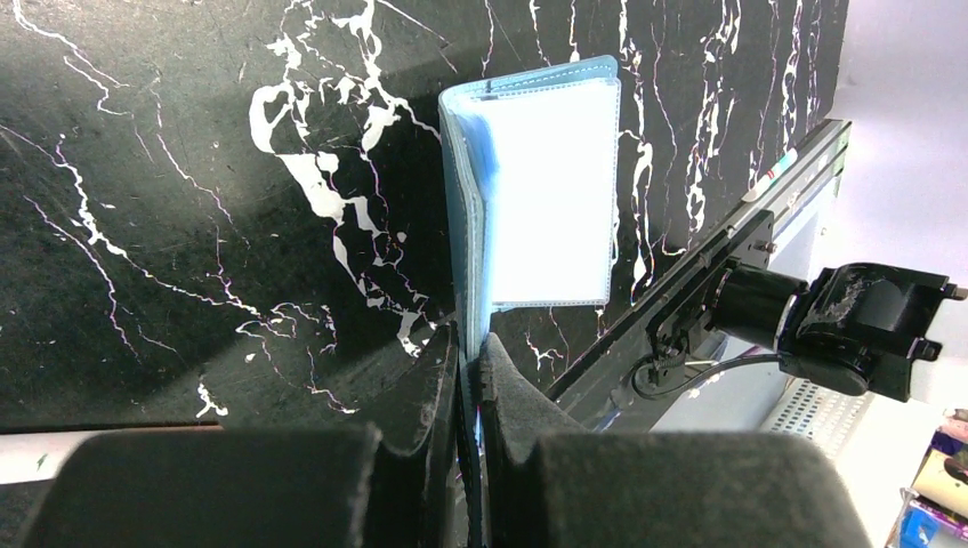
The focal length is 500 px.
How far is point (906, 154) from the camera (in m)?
0.515
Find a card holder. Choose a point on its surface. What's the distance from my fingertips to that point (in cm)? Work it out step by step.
Where the fingertips would meet: at (467, 337), depth ≈ 14.9 cm
Card holder: at (529, 122), depth ≈ 16.7 cm
Forward = object depth − fingertip depth = 16.7 − 14.9 = 1.8 cm
Right of the fingertips ≈ 2.1 cm
Down from the fingertips ≈ -7.0 cm
Distance = √(forward² + right² + down²) = √(1.8² + 2.1² + (-7.0)²) = 7.5 cm
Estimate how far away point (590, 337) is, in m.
0.321
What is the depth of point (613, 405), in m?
0.375
